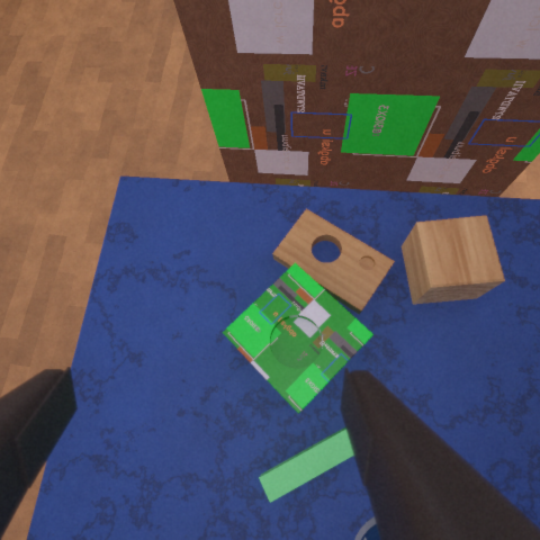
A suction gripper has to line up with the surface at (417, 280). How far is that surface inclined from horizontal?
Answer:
~90 degrees.
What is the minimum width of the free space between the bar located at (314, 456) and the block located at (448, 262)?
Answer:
~98 mm.
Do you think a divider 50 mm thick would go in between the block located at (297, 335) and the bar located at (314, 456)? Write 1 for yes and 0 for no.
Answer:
0
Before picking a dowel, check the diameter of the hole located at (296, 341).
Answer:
~37 mm.
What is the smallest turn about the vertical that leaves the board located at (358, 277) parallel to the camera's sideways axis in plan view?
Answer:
~36 degrees.
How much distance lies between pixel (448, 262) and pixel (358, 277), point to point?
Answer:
~69 mm.
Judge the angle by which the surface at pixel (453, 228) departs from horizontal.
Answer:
~0 degrees.
